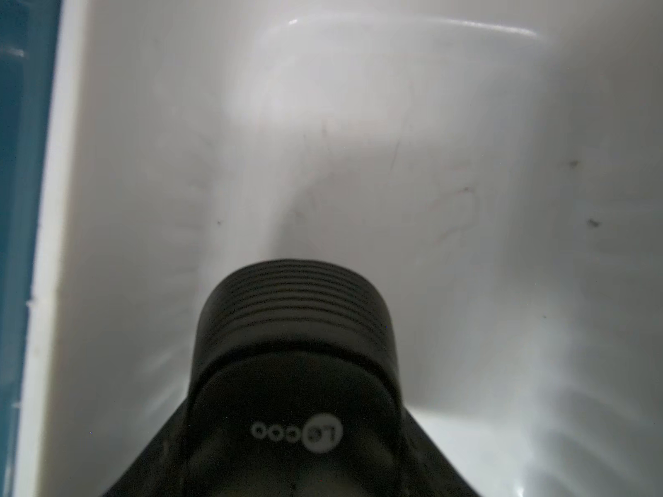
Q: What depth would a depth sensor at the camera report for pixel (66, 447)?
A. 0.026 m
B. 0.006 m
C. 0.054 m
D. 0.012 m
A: C. 0.054 m
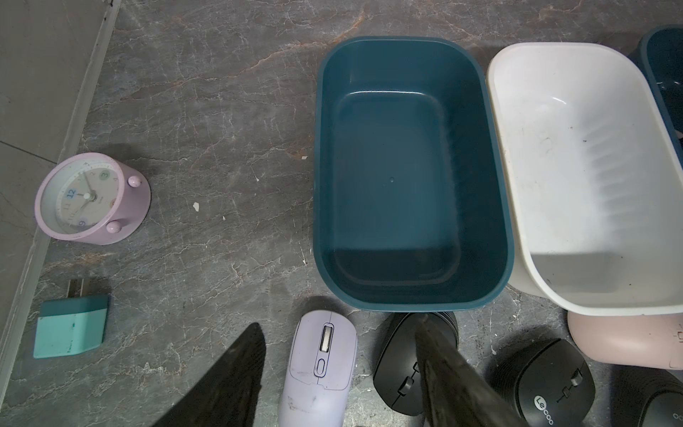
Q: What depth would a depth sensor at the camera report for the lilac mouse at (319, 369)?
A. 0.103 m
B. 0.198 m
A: B. 0.198 m
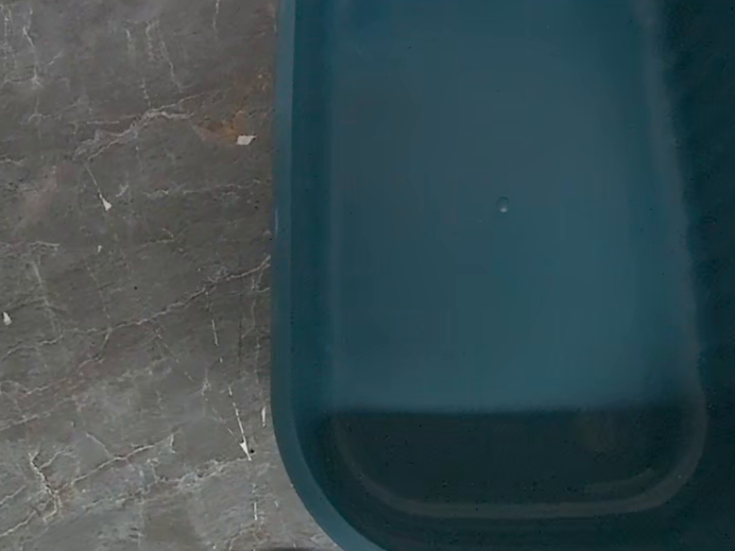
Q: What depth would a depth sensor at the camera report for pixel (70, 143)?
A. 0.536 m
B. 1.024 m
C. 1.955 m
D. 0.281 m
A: D. 0.281 m
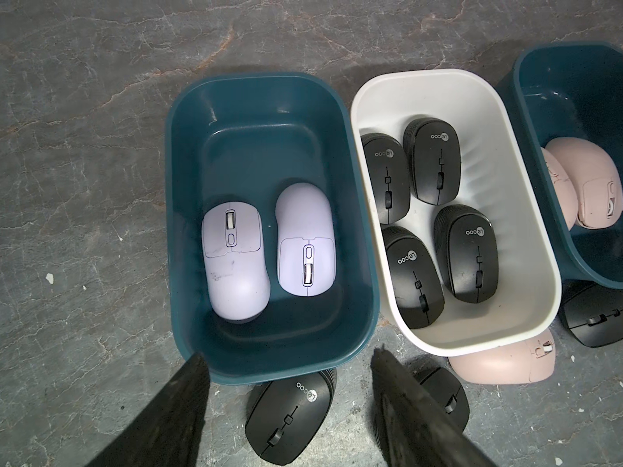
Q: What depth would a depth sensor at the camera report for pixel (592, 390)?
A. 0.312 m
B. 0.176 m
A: A. 0.312 m
